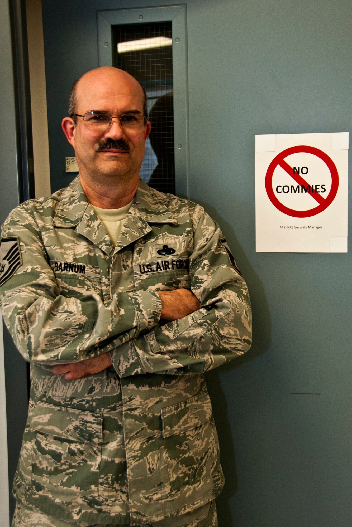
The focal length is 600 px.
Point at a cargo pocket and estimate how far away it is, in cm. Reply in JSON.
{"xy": [190, 441], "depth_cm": 105.6}
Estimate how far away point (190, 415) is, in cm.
106.4
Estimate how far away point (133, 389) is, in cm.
102.7
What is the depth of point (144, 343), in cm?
99.3
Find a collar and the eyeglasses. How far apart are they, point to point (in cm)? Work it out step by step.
Collar: pixel (93, 224), depth ~ 108.9 cm
Eyeglasses: pixel (106, 121), depth ~ 109.1 cm
Difference across the image ~ 19.0 cm
Depth difference = 109.1 - 108.9 = 0.2 cm
Distance = sqrt(difference across the image**2 + depth difference**2) = sqrt(19.0**2 + 0.2**2) = 19.0 cm
